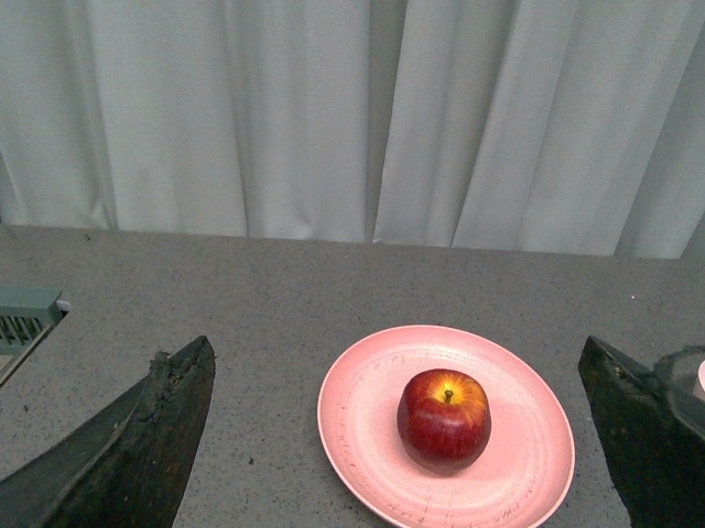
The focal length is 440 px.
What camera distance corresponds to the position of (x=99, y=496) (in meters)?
0.061

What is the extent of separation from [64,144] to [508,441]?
695mm

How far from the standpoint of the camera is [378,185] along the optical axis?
0.665 m

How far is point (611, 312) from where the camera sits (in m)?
0.593

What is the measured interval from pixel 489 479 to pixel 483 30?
1.673 feet

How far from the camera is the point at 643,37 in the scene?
0.543 metres

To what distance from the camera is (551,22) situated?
20.67 inches

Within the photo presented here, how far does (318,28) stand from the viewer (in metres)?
0.538

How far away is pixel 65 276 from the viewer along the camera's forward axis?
1.960 feet

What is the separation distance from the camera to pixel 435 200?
67.4cm

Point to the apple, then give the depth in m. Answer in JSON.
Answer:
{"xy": [444, 418], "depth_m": 0.337}

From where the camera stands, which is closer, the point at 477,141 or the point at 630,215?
the point at 477,141

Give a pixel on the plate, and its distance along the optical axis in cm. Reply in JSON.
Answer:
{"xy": [529, 462], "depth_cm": 38.4}

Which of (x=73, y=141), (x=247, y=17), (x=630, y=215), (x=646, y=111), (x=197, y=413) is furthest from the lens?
(x=630, y=215)

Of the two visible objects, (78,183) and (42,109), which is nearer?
(42,109)

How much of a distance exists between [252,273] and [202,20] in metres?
0.326

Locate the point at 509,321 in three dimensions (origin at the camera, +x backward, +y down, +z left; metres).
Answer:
(-0.563, 0.066, -0.202)

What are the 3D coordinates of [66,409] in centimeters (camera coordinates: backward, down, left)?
(-41.6, 13.3, 27.3)

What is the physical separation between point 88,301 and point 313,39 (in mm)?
437
